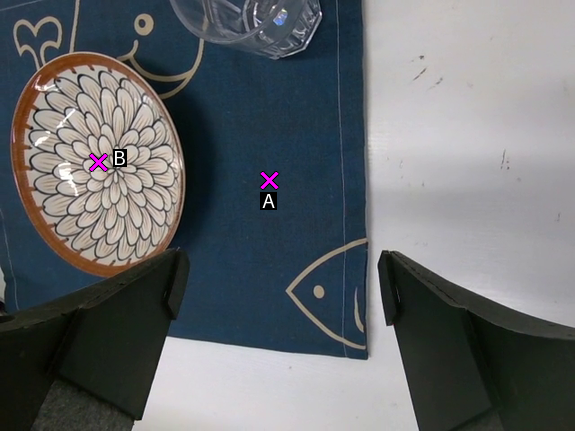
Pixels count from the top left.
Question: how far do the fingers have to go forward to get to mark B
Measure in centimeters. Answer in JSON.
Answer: {"answer_cm": 18.5}

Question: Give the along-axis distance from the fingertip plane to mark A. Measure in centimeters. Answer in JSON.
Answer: {"answer_cm": 13.7}

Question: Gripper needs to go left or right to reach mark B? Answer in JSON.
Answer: {"answer": "left"}

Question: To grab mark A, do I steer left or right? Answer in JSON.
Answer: {"answer": "left"}

